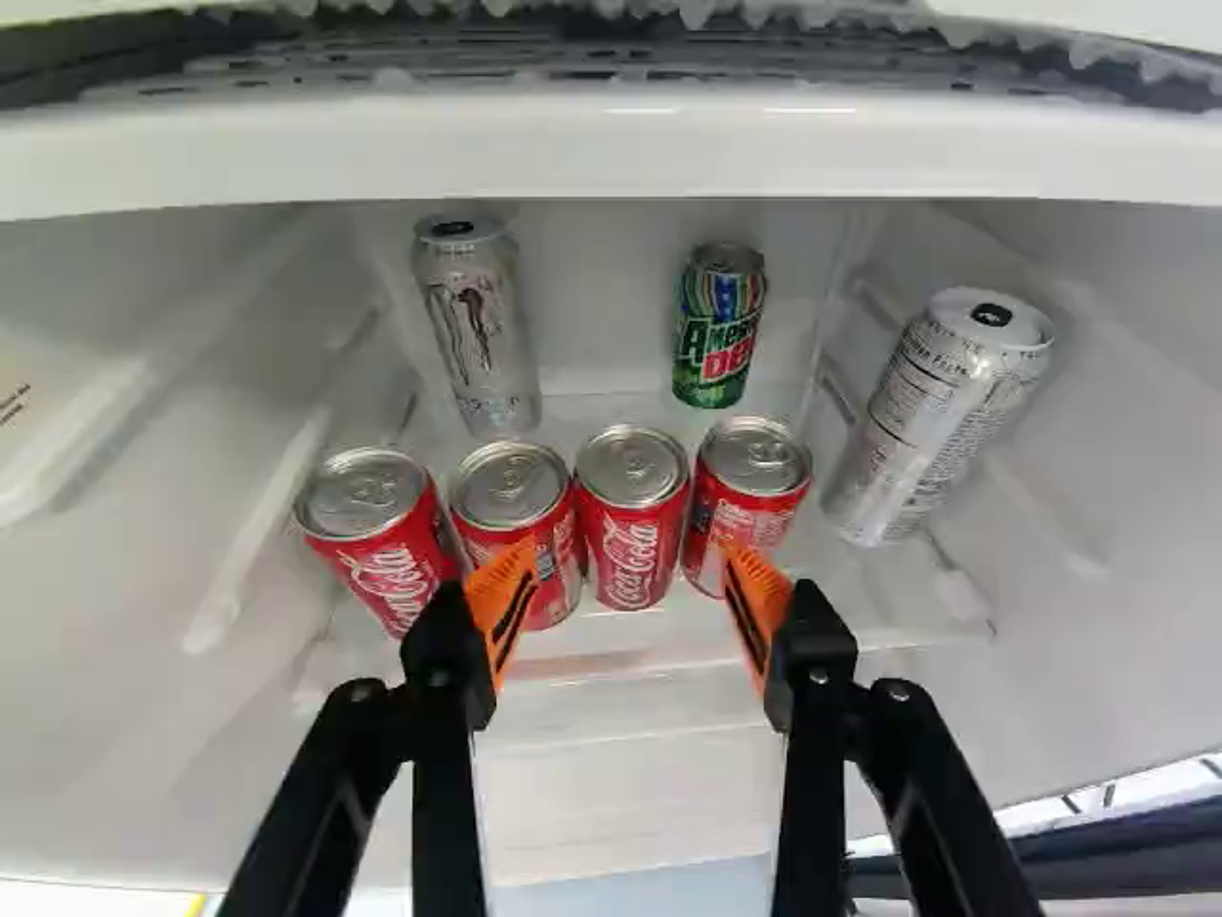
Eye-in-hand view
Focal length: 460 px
Were the photo printed and hung upside down on a wall, which of the red can near (631,512) or the silver can near (480,325) would be seen nearer the floor?
the silver can

A sideways reach starts at the silver can near (480,325) and ends at the green can near (720,325). Which image direction is that, left or right?
right

Is it correct to say that the red can near (631,512) sits nearer to the camera than the green can near (720,325)?
yes

If you read the image row by row starting at the bottom edge, which of the red can near (631,512) or the silver can near (480,325) comes up first?
the red can

If the red can near (631,512) gets picked up only if it is not closer to the camera than the green can near (720,325), does the red can near (631,512) get picked up?
no

To make the green can near (720,325) bump the silver can near (480,325) by a sideways shove, should the shove go rightward or leftward, as the camera sees it?
leftward

